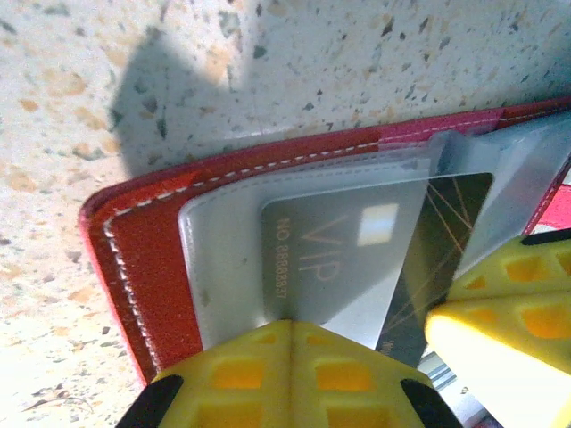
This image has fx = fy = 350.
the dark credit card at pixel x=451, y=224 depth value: 8.9 cm
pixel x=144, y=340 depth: 7.3 cm
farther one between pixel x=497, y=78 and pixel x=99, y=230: pixel x=497, y=78
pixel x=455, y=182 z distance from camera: 8.3 cm
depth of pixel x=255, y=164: 6.4 cm
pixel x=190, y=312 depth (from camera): 7.4 cm
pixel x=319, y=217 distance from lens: 7.4 cm
